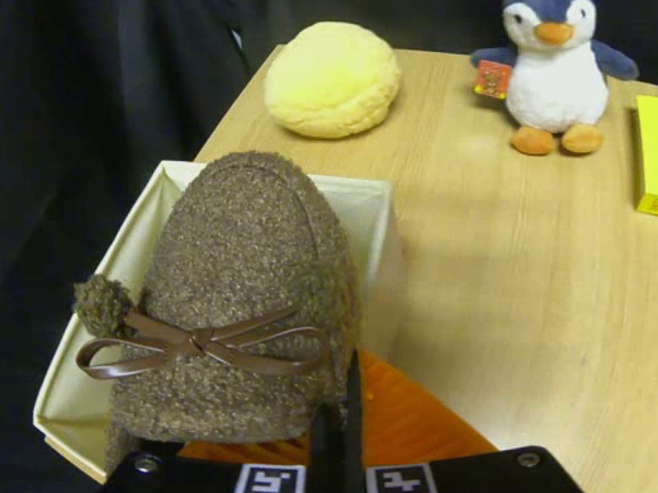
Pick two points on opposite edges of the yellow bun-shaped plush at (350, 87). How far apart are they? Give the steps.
Actual span ≈ 15.6 cm
Endpoints: (270, 63), (394, 100)
Span in pixels = sqrt((394 - 270)^2 + (100 - 63)^2) = 129 px
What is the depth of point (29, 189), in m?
0.64
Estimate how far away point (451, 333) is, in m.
0.34
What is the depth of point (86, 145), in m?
0.78
